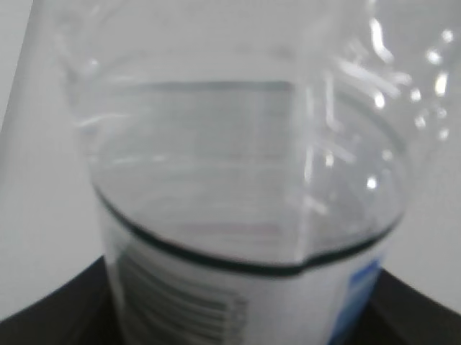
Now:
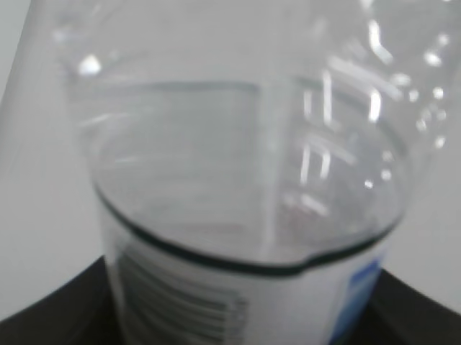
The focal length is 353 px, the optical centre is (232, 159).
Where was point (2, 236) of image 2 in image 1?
[16, 245]
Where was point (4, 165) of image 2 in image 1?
[15, 175]
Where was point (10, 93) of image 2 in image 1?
[18, 104]
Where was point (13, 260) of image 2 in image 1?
[27, 268]
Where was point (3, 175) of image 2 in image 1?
[14, 185]
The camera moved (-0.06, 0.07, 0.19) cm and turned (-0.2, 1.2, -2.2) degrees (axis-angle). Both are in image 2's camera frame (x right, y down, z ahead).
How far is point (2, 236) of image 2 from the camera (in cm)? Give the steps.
Match in image 1: (16, 245)
Lens distortion: small
Without the rotation = (16, 245) rotated by (0.2, -1.2, 2.2) degrees = (3, 236)
Parallax in x = 3 - 2 = 1 px, too small to triangulate
Depth ≈ 32.2 cm
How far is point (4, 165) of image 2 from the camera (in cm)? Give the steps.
Match in image 1: (15, 175)
Lens distortion: small
Without the rotation = (15, 175) rotated by (0.2, -1.2, 2.2) degrees = (4, 165)
Parallax in x = 4 - 4 = 0 px, too small to triangulate
Depth ≈ 34.3 cm
